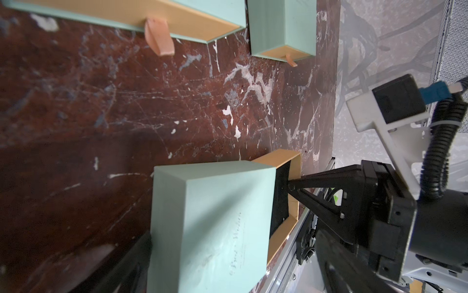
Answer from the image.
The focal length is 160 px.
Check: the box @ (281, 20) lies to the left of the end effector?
No
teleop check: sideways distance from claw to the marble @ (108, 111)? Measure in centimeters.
6.1 to the left
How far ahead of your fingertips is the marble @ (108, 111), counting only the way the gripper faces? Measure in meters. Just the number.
0.016
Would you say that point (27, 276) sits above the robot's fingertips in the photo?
No
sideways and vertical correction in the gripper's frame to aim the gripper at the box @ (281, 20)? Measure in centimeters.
4.1 to the right, 11.3 up
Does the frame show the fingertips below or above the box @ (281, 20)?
Below
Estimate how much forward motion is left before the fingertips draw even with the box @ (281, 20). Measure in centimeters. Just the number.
10.4
